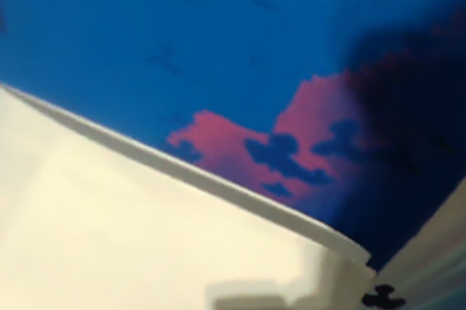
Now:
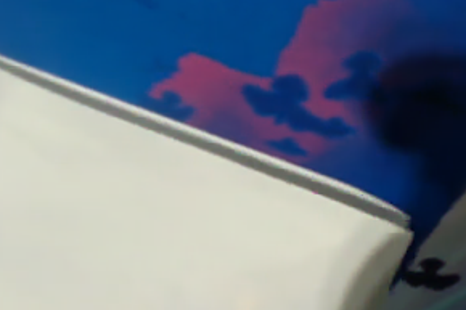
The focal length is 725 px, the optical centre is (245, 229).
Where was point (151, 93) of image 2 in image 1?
[169, 140]
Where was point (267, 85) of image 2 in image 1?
[265, 140]
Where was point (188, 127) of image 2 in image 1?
[203, 171]
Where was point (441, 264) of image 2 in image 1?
[391, 289]
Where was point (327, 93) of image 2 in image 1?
[313, 149]
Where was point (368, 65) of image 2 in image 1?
[348, 129]
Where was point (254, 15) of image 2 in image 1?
[259, 83]
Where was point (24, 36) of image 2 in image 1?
[66, 86]
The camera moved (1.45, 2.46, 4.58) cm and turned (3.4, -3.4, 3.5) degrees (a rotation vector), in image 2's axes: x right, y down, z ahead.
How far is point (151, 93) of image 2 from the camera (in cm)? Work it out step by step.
In image 1: (169, 140)
Lens distortion: small
Without the rotation = (169, 140) rotated by (-3.4, 3.4, -3.5) degrees = (209, 187)
Shift in y = 187 - 93 = 94 px
Pixels from centre = 187 - 229 = -42 px
Depth = (focal length * move down - pixels from centre * move ahead) / shift = (725 * 2.46 - (-42) * 4.58) / 94 = (1783.5 - (-192.36)) / 94 = 1975.86 / 94 = 21.0 cm
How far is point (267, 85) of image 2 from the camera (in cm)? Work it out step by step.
In image 1: (265, 140)
Lens distortion: small
Without the rotation = (265, 140) rotated by (-3.4, 3.4, -3.5) degrees = (304, 181)
Shift in y = 181 - 85 = 96 px
Pixels from centre = 181 - 229 = -48 px
Depth = (focal length * move down - pixels from centre * move ahead) / shift = (725 * 2.46 - (-48) * 4.58) / 96 = (1783.5 - (-219.84)) / 96 = 2003.34 / 96 = 20.9 cm
